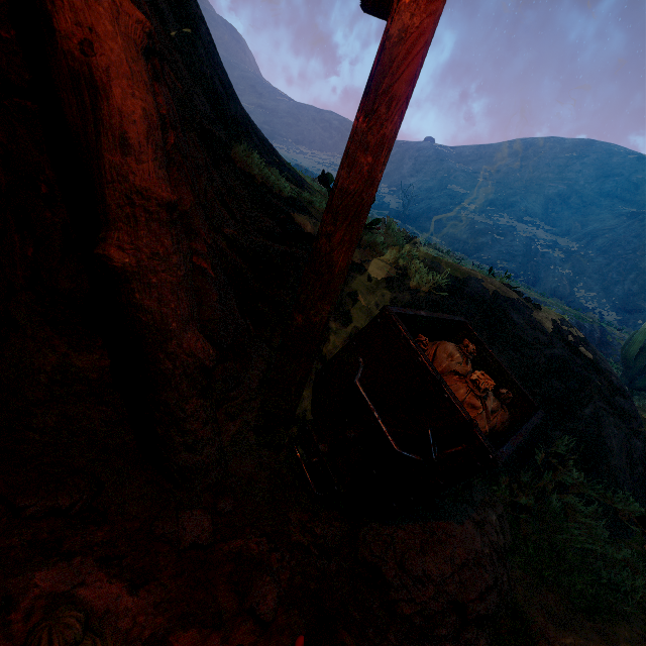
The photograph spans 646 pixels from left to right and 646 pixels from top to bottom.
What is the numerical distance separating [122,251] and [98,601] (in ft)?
4.82

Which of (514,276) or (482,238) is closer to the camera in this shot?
(514,276)

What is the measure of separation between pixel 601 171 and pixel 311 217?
286 ft

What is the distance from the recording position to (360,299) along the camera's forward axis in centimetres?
363

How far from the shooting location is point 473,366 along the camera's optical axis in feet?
9.71

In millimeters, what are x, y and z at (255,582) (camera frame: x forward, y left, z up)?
(1463, 304, -1177)

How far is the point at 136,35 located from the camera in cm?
156

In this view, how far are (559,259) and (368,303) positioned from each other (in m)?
51.5

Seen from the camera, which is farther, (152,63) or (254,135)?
(254,135)

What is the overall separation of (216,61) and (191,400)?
5375mm

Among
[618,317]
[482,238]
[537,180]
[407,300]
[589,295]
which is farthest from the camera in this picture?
[537,180]

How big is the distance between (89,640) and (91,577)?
24 centimetres

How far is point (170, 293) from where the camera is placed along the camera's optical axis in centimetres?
171

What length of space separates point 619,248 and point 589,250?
10.4 feet

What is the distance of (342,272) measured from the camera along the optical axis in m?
2.02

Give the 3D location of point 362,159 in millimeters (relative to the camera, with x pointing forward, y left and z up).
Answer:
(1809, -223, 913)

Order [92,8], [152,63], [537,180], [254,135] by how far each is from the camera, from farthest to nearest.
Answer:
[537,180] > [254,135] > [152,63] > [92,8]

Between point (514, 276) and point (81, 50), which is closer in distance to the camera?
point (81, 50)

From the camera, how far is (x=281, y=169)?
6.57 metres

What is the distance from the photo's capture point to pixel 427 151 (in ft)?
257

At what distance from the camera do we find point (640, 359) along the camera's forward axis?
1342cm

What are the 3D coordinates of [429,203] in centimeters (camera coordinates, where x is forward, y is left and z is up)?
(5938, -1958, 2199)

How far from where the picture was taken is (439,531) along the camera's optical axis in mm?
1917
